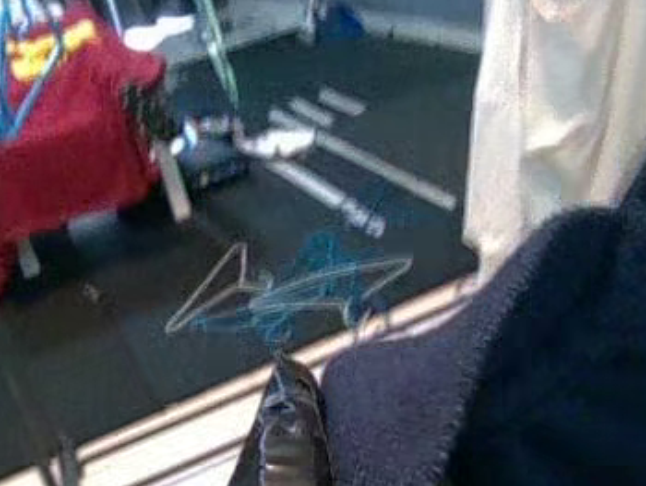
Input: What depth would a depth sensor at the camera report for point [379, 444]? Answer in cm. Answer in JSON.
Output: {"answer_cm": 7.3}
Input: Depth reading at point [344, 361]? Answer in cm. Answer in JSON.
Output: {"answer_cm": 9.8}
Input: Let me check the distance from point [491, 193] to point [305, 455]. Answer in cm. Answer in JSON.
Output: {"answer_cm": 106.6}
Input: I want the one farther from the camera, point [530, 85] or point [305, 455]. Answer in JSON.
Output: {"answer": "point [530, 85]"}
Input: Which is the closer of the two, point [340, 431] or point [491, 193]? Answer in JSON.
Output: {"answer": "point [340, 431]"}
